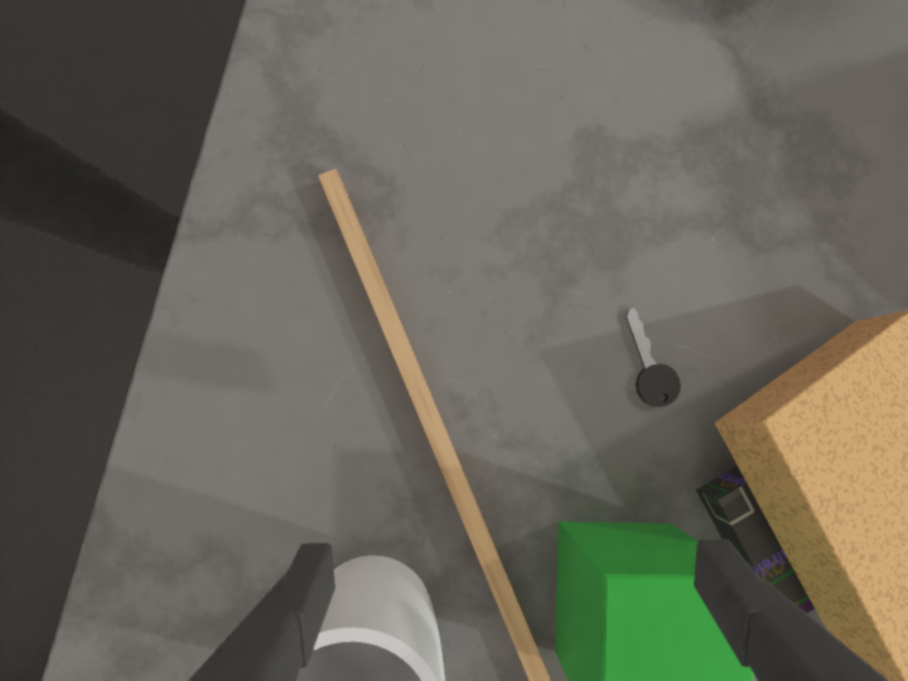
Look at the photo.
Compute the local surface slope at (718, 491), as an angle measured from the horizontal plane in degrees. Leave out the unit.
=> 90
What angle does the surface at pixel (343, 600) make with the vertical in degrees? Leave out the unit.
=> 1
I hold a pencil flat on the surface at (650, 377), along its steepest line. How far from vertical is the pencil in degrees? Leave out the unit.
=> 89
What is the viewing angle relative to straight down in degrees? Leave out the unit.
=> 4
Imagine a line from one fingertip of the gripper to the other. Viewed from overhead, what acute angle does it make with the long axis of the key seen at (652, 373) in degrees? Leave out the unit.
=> 81
